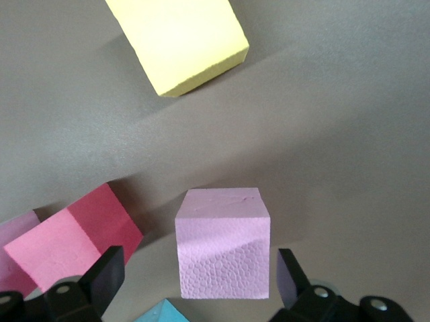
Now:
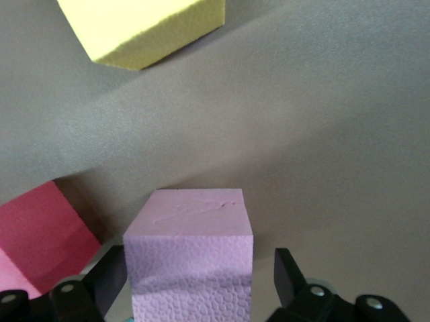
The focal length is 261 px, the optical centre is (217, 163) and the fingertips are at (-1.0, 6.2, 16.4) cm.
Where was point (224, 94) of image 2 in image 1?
[243, 113]
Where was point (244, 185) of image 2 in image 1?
[260, 185]
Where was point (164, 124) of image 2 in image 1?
[196, 137]
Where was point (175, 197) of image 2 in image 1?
[206, 194]
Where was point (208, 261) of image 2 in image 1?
[236, 237]
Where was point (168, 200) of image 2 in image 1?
[201, 196]
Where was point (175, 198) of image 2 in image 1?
[206, 194]
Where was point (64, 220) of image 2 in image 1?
[117, 214]
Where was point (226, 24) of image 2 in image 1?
[244, 61]
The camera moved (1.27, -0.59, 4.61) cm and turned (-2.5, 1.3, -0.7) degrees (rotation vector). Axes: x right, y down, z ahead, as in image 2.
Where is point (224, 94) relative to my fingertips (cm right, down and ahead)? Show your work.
Same point in image 1: (243, 113)
Lens distortion: small
With the camera's turn undone = (243, 113) rotated by (2.5, -1.3, 0.7) degrees = (238, 101)
Shift in x = 238 − 224 = 14 px
Pixels from centre = 238 − 217 = 21 px
Depth = (focal length × move right − pixels from centre × move ahead) / shift = (261 × 1.27 − 21 × 4.61) / 14 = (331.47 − 96.81) / 14 = 234.66 / 14 = 16.8 cm
Right of the camera = (x − centre x) × depth / focal length = (224 − 217) × 16.8 / 261 = 0.5 cm
Down from the camera = (y − centre y) × depth / focal length = (94 − 163) × 16.8 / 261 = -4.4 cm
Offset = (right, down, depth) − fingertips = (0.5, -4.4, 16.8) − (-1.0, 6.2, 16.4) = (1.5, -10.6, 0.4) cm
If I closed now, would that point be between the fingertips? no
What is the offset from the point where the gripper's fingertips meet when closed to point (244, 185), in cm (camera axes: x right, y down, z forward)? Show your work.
Same point in image 1: (260, 185)
Lens distortion: small
With the camera's turn undone = (260, 185) rotated by (2.5, -1.3, 0.7) degrees = (254, 174)
Shift in y = 174 − 185 = -11 px
Pixels from centre = 174 − 163 = 11 px
Depth = (focal length × move down − pixels from centre × move ahead) / shift = (261 × (-0.59) − 11 × 4.61) / (-11) = (-153.99 − 50.71) / (-11) = -204.7 / (-11) = 18.6 cm
Right of the camera = (x − centre x) × depth / focal length = (244 − 217) × 18.6 / 261 = 1.9 cm
Down from the camera = (y − centre y) × depth / focal length = (185 − 163) × 18.6 / 261 = 1.6 cm
Offset = (right, down, depth) − fingertips = (1.9, 1.6, 18.6) − (-1.0, 6.2, 16.4) = (2.9, -4.6, 2.2) cm
If I closed now, would that point be between the fingertips? no
